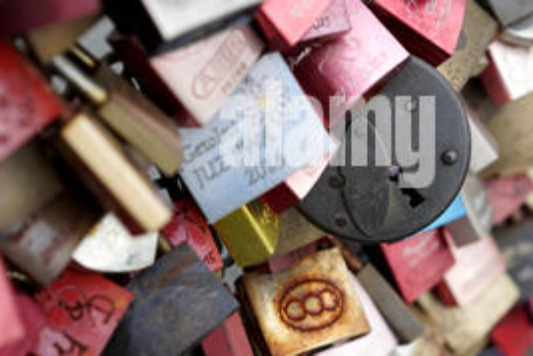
Along the camera's viewing axis, the padlock seen at (392, 163) is 51 cm out.
Looking through the camera, the point at (420, 187) is about 50 cm away.
Measured in 3D, the distance from the point at (324, 101) to the padlock seen at (392, 163) is 4 cm.
The picture puts the point at (312, 21) at a depth of 47 cm.
From where the picture was taken, the point at (256, 41) is about 46 cm away.
